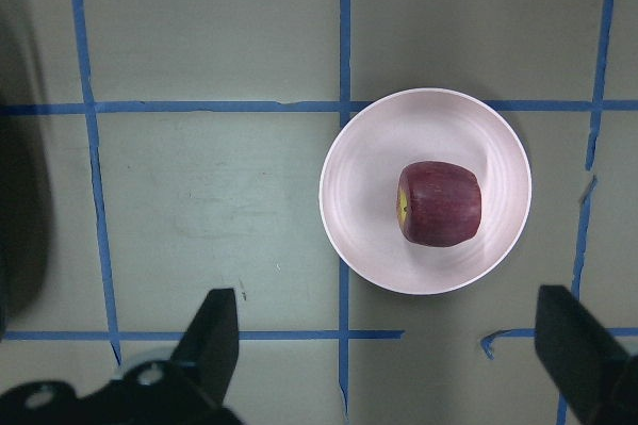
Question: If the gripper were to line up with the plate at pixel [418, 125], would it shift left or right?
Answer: right

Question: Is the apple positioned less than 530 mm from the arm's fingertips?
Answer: yep

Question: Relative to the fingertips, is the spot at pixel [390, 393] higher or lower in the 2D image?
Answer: lower

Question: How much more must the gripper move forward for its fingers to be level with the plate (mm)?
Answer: around 324 mm

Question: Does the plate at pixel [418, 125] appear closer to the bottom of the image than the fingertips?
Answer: nope

